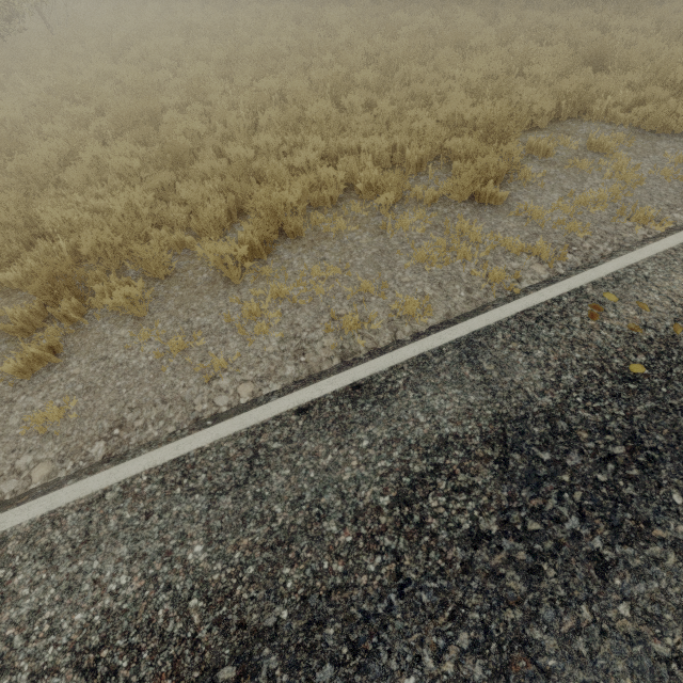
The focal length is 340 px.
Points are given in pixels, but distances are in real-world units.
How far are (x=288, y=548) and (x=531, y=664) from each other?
66.4 inches

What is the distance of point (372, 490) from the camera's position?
278 cm

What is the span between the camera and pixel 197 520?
8.97 ft

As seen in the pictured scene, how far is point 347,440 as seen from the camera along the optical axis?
3.07 meters

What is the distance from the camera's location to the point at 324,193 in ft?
17.9

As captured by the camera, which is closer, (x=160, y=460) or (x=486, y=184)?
(x=160, y=460)

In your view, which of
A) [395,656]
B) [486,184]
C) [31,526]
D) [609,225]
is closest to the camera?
[395,656]

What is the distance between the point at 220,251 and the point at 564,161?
6.16 meters

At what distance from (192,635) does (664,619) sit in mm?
3061

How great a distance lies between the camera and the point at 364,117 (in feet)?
24.0

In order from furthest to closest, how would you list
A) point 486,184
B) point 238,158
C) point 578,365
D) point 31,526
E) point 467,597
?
point 238,158
point 486,184
point 578,365
point 31,526
point 467,597

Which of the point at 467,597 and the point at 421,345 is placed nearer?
the point at 467,597

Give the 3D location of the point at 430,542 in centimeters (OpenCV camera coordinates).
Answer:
(66, 149, 252)

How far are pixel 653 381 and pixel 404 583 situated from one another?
2931mm

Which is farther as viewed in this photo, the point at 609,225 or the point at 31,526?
the point at 609,225

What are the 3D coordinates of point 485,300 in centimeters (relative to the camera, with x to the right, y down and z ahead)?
(176, -50, 418)

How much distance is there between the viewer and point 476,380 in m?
3.36

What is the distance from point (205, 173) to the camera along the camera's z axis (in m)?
6.29

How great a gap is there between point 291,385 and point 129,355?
2.04m

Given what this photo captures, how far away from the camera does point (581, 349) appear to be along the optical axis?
137 inches

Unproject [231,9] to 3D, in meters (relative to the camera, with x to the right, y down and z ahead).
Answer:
(-4.90, -14.75, 15.16)

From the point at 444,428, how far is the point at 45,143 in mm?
9179

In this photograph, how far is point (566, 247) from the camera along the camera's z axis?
4.60 meters
